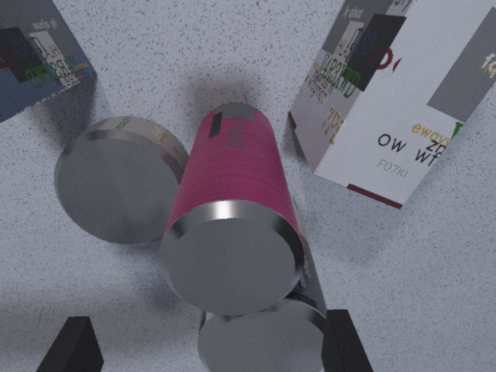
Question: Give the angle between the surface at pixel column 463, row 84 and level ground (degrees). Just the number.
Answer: 0

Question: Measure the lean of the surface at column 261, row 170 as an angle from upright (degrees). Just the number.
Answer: 0

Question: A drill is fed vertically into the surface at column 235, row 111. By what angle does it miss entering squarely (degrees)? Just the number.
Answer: 90

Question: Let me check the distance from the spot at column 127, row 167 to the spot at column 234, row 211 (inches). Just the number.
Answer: 4.8

